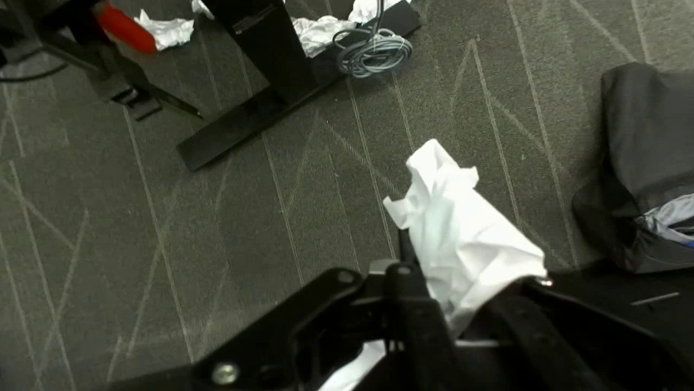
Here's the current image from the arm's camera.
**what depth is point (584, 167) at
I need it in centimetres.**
92.8 cm

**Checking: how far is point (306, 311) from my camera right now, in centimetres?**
10.4 cm

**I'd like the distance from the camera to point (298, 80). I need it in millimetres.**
782 mm

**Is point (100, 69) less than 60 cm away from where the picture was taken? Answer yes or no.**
Yes

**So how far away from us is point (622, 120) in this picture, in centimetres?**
86.2 cm

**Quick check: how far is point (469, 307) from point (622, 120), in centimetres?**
94.8 cm

